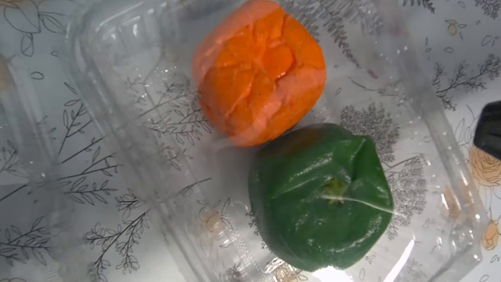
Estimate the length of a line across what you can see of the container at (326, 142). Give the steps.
Real span ≈ 19.8 cm
Edge pixels: (163, 222), (432, 92)
Span in the image = √((432 − 163)² + (222 − 92)²) = 299 px
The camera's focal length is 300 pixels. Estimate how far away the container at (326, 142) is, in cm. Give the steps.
Distance = focal length × real span ÷ span in the image = 300 × 19.8 ÷ 299 = 19.9 cm
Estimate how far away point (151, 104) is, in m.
0.167
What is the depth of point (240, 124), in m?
0.135
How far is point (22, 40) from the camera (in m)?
0.152
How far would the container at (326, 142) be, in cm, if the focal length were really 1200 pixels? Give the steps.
Distance = focal length × real span ÷ span in the image = 1200 × 19.8 ÷ 299 = 79.5 cm
